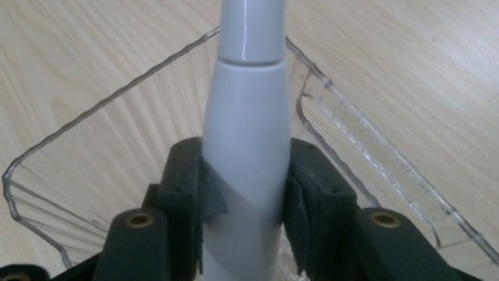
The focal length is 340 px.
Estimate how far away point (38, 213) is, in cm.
20.3
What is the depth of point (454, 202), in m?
0.185
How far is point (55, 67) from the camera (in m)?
0.248
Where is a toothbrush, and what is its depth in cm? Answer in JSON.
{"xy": [245, 145], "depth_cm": 8.2}
